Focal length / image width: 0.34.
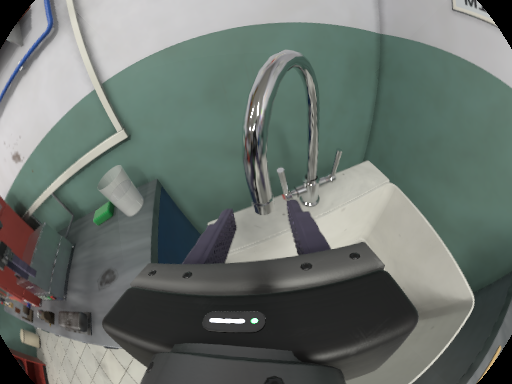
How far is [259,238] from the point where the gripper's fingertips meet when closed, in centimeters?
23.7

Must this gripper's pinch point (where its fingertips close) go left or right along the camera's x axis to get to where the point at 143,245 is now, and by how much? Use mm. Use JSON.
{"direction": "left", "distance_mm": 344}

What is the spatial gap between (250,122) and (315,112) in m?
0.187

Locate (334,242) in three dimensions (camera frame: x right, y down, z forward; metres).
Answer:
(0.274, 0.176, 0.558)

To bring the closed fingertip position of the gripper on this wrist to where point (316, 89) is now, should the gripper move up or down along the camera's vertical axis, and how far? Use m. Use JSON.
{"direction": "up", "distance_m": 0.183}

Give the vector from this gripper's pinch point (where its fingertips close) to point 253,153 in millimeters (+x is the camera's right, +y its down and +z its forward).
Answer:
(-7, -56, -39)

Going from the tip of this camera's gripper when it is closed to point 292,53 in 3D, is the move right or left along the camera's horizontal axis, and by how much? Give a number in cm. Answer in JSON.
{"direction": "right", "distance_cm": 3.3}

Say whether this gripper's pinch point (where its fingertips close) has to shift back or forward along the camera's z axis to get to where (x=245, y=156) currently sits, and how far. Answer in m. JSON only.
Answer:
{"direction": "back", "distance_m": 0.035}

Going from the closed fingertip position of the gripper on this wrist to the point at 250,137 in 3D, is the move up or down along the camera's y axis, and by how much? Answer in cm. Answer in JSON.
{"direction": "up", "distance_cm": 6.8}

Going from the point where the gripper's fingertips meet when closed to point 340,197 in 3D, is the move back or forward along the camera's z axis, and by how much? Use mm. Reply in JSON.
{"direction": "forward", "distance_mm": 254}

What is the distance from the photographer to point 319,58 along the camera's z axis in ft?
1.677

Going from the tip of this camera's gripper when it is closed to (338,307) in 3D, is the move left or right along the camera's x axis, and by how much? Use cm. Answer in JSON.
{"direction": "right", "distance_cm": 1.9}

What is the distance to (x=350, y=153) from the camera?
0.941 metres

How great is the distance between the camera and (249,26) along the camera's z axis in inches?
14.99

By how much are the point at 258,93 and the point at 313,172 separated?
0.899ft

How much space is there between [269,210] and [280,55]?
0.539 ft

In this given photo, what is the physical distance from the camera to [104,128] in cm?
43.2

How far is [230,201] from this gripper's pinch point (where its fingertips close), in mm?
721

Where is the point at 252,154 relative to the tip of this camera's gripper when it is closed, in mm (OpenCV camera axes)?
(-8, -55, -39)

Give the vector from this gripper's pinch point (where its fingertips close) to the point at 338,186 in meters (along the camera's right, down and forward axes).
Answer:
(0.229, -0.040, 0.280)
